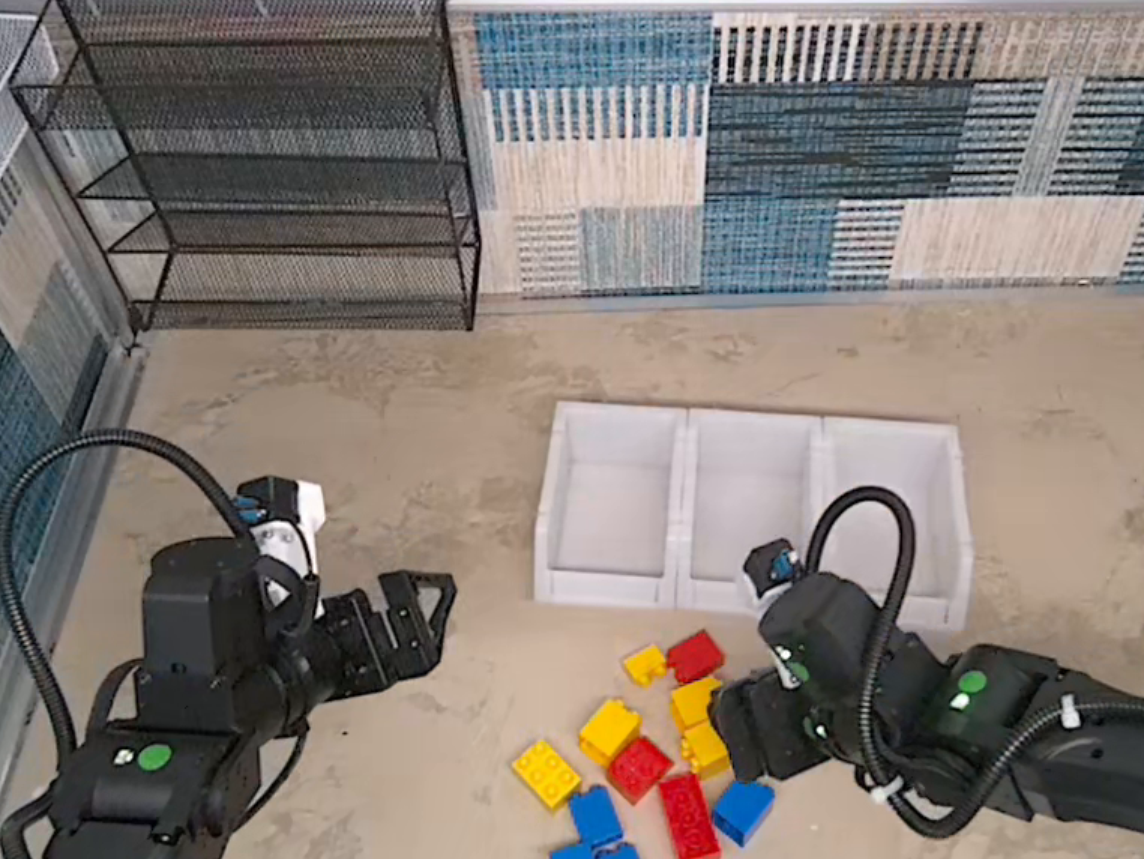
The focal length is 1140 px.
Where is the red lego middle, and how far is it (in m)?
(635, 769), 0.891 m
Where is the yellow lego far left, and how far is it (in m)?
(547, 774), 0.887 m
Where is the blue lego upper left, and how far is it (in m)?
(595, 813), 0.881 m
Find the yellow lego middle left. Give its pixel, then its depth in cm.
(611, 727), 90.2 cm
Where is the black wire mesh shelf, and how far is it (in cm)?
(228, 159), 111.3 cm
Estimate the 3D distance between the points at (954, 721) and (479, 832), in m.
0.437
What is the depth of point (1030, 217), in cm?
119.5
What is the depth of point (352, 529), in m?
1.048
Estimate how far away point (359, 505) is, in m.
1.066
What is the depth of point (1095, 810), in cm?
56.6
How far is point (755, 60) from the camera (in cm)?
104.8
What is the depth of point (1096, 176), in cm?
115.8
